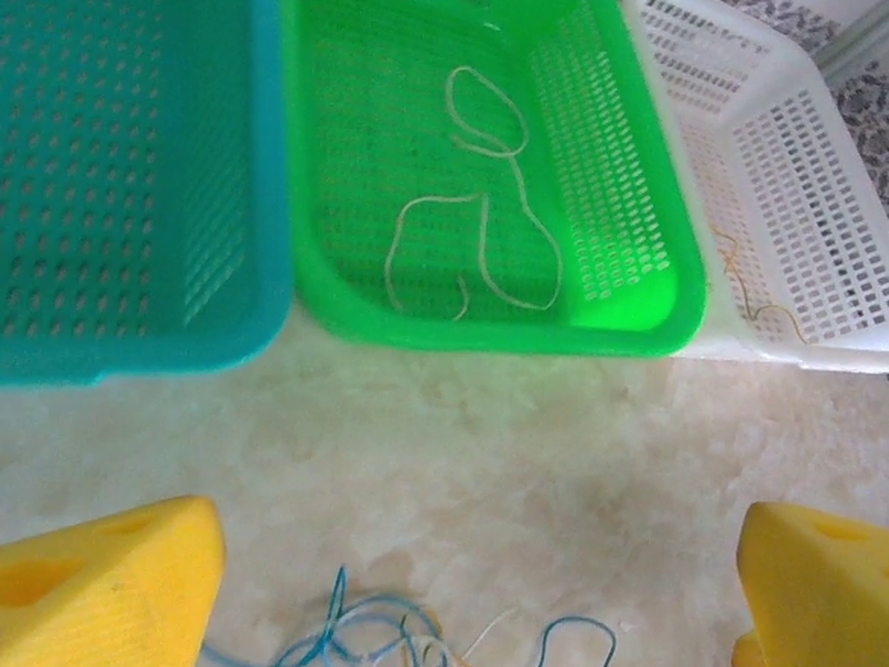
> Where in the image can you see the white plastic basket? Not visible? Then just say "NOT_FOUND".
(x=851, y=353)
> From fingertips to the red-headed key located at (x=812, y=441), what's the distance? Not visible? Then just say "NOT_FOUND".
NOT_FOUND
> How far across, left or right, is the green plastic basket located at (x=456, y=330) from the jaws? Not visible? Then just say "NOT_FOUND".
Probably 11mm to the left.
